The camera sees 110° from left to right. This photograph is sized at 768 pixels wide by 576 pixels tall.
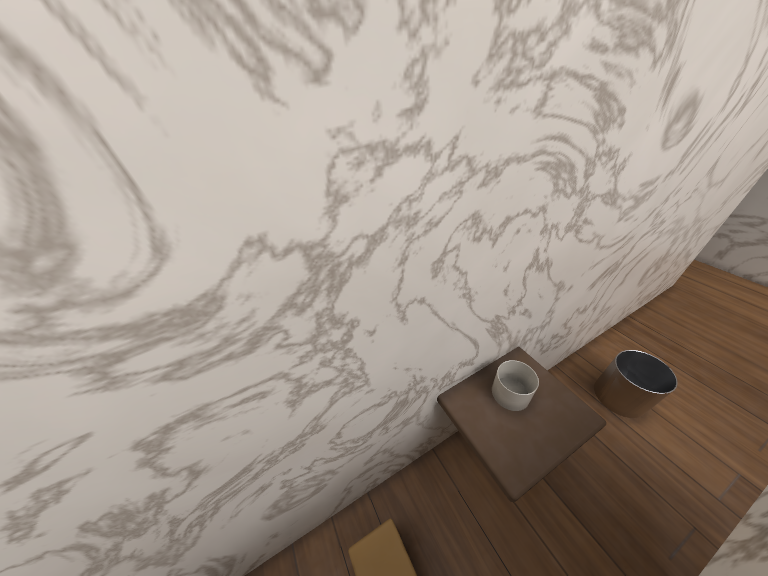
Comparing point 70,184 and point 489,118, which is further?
point 489,118

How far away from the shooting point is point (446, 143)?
13.30 inches

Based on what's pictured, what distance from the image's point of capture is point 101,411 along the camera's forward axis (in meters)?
0.32

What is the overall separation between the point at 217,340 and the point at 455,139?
15.37 inches

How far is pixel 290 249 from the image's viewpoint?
1.040 ft

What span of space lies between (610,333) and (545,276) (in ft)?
3.38

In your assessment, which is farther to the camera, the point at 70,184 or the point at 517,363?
the point at 517,363

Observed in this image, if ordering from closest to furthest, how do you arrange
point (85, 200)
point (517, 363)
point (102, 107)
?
point (102, 107), point (85, 200), point (517, 363)

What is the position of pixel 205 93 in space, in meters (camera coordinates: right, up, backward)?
(-0.139, 0.152, -0.211)

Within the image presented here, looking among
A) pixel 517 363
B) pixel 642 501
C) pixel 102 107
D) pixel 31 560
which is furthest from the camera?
pixel 642 501

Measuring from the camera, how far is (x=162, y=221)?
24.4 cm

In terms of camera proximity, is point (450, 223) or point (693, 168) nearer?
point (450, 223)

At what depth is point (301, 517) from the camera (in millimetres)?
806

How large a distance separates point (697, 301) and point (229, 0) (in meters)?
2.22

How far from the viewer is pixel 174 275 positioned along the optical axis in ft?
0.90

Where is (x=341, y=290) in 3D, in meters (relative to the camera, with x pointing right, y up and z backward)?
(-0.061, -0.004, -0.389)

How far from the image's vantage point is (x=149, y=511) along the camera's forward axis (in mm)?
458

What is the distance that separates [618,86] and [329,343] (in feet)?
2.02

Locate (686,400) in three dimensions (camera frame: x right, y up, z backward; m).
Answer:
(1.226, -0.456, -1.098)

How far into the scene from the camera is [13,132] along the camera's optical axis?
17.9 centimetres

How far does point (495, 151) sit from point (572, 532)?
1.15 m

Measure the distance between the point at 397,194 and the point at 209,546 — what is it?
88.3cm

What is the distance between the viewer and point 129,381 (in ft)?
1.03
